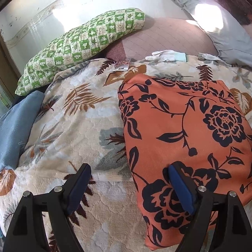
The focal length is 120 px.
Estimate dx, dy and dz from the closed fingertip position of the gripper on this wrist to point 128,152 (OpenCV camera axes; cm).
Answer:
(0.0, -1.1, 1.1)

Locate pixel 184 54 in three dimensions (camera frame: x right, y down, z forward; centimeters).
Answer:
(24.1, -30.4, 39.1)

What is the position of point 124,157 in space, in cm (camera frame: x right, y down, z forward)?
(-0.2, 5.1, 18.8)

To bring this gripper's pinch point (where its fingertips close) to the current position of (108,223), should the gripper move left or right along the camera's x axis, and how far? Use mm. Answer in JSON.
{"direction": "left", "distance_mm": 27}

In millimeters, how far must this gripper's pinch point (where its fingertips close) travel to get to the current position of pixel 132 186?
50

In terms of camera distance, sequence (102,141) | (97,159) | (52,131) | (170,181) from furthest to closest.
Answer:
1. (52,131)
2. (102,141)
3. (97,159)
4. (170,181)

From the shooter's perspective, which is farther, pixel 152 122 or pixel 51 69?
pixel 51 69

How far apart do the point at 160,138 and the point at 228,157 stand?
3.58 inches

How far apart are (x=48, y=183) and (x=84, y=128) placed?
5.48 inches

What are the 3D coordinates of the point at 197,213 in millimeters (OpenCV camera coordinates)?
(41, 50, 46)

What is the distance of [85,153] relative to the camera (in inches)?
8.14

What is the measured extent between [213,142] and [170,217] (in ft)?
0.34

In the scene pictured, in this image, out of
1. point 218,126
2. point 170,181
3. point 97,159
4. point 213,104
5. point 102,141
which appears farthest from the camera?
point 102,141

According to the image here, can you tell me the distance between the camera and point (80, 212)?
135 millimetres

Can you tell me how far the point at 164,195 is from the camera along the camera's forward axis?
90mm

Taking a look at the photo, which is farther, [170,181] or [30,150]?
[30,150]

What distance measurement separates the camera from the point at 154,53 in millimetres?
419

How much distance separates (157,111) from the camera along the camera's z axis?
6.20 inches

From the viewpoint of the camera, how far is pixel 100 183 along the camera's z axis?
163 millimetres

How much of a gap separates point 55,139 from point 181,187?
0.864ft

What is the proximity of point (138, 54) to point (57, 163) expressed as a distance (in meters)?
0.50

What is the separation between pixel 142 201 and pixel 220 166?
9.2 centimetres

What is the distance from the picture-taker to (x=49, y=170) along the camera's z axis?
0.17m

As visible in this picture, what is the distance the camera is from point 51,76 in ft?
1.37

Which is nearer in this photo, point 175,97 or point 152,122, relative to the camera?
point 152,122

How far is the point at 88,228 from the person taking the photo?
0.383ft

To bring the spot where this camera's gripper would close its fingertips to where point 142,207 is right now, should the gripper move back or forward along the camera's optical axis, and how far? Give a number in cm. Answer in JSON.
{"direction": "back", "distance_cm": 3.4}
